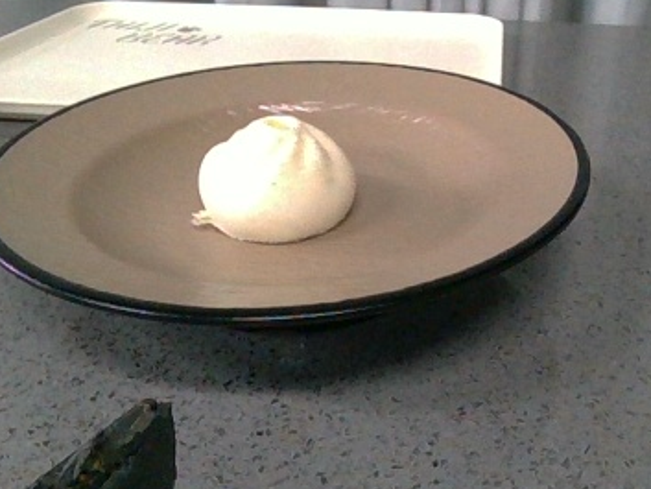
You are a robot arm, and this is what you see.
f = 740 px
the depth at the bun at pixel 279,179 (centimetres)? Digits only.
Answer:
26.7
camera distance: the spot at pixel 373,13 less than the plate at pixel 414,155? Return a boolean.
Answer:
false
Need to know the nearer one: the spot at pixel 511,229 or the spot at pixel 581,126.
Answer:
spot at pixel 511,229
